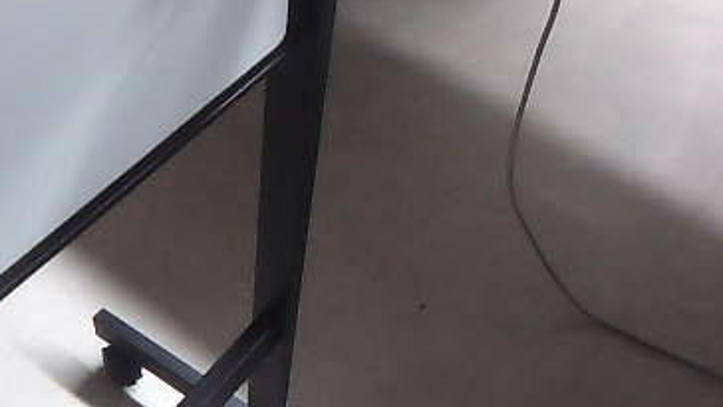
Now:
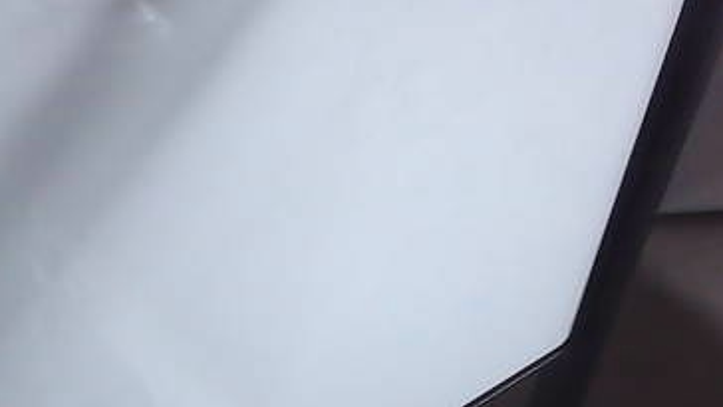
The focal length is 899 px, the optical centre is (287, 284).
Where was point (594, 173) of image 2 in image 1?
out of view
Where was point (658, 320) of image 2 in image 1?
[390, 83]
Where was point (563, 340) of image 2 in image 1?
[280, 39]
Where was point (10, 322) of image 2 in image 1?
out of view
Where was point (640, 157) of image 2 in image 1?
out of view
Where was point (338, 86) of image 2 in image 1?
out of view
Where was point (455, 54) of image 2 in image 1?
out of view
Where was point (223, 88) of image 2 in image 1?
out of view
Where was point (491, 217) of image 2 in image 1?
out of view
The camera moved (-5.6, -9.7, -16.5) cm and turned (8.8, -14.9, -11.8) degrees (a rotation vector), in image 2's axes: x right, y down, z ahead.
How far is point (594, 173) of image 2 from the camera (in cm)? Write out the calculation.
Match in image 1: out of view, so can't triangulate
Depth ≈ 58.8 cm
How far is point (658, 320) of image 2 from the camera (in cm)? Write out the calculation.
Match in image 1: (390, 83)
Lens distortion: small
Without the rotation = (390, 83) rotated by (-8.8, 14.9, 11.8) degrees = (662, 266)
Parallax in y = 266 - 320 = -54 px
Pixels from centre = 266 - 284 = -18 px
Depth = (focal length * move down - pixels from centre * move ahead) / parallax = (899 * (-9.7) - (-18) * (-16.5)) / (-54) = (-8720.3 - 297) / (-54) = -9017.3 / (-54) = 167.0 cm
